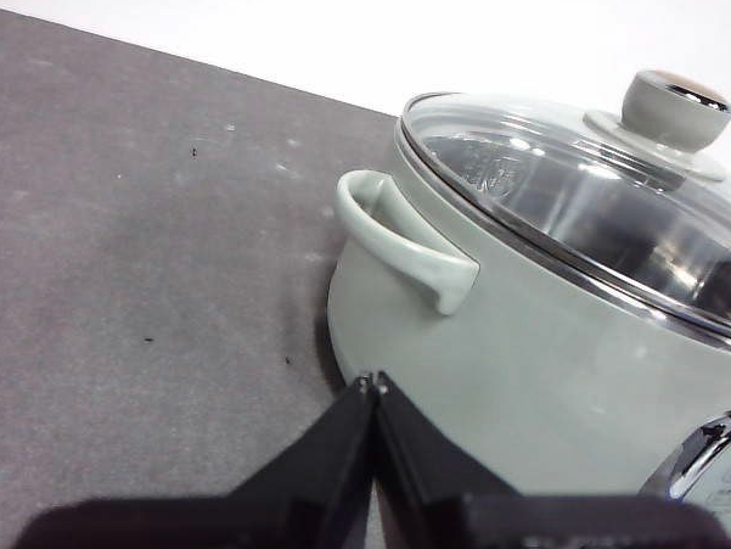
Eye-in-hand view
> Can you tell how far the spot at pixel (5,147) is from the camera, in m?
0.403
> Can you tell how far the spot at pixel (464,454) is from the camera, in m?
0.091
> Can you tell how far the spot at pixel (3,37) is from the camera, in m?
0.568
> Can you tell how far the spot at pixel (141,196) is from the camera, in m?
0.405
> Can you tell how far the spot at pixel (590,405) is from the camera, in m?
0.205
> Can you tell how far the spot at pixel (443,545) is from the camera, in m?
0.062
